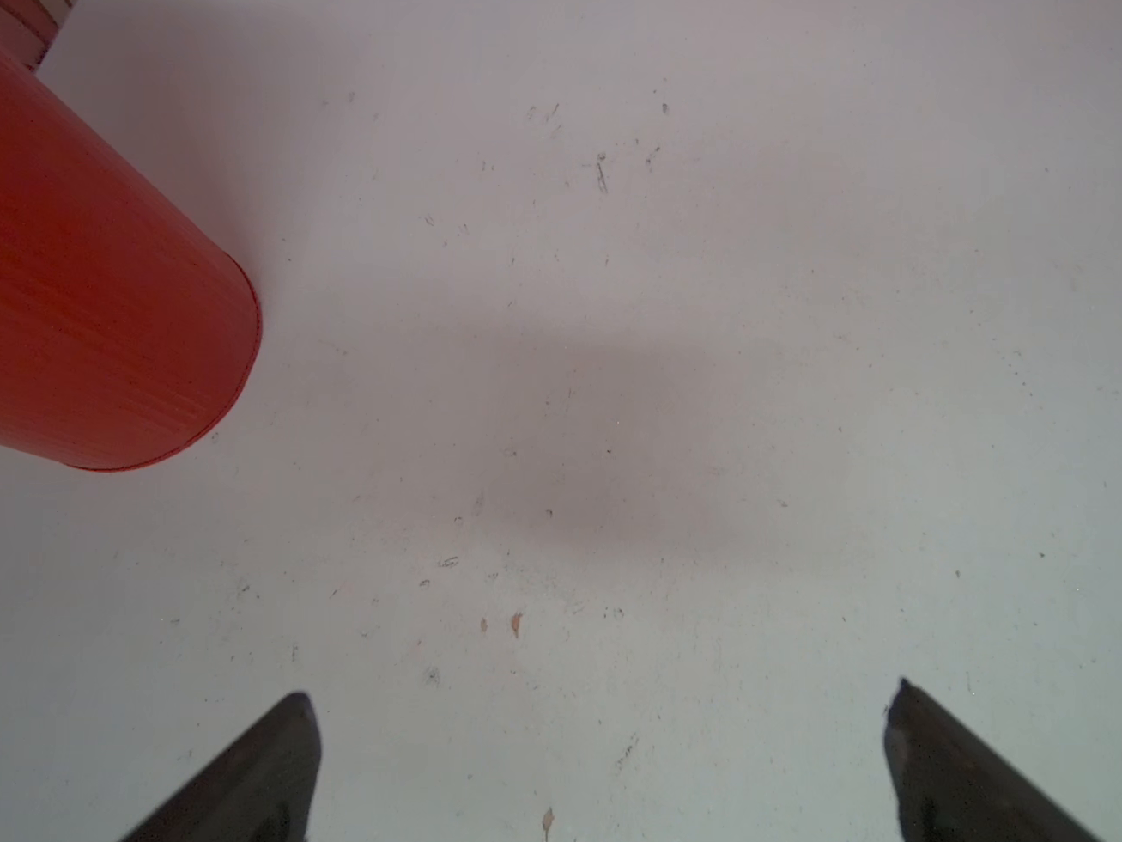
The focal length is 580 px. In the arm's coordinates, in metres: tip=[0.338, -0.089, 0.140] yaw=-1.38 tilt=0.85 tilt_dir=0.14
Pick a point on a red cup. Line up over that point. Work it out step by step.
Red cup: pixel (0, 295)
Going straight down, the gripper lands at: (576, 680)
Offset right in the picture ≈ -0.159 m
Offset up in the picture ≈ 0.095 m
Picture right, in the arm's axes = (cos(yaw), sin(yaw)) = (cos(-1.38), sin(-1.38)) = (0.190, -0.982)
Picture up, in the arm's axes = (-sin(yaw), cos(yaw)) = (0.982, 0.190)
Move = offset right × picture right + offset up × picture up = -0.159 × (0.190, -0.982) + 0.095 × (0.982, 0.190) = (0.063, 0.174) m
Goal = tip + move = (0.338, -0.089) + (0.063, 0.174) = (0.401, 0.085) m
Length of the move = √(0.063² + 0.174²) = 0.185 m
Lined up to begin with (within 0.02 m)? 0.185 ≥ 0.02, so no
